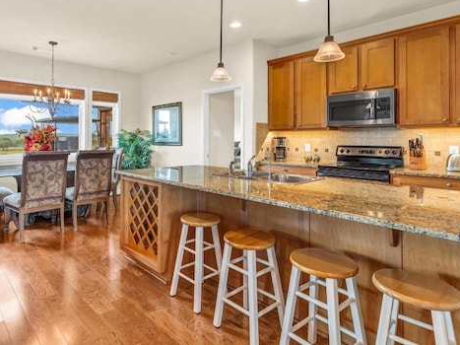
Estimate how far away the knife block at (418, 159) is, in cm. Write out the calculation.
Endpoints: (423, 149), (423, 170)
Real size ≈ 22.2 cm
Size in pixels = 170 - 149 = 21 px
Focal length ≈ 300 px
Depth = focal length * real size / size in pixels = 300 * 22.2 / 21 = 317.1 cm
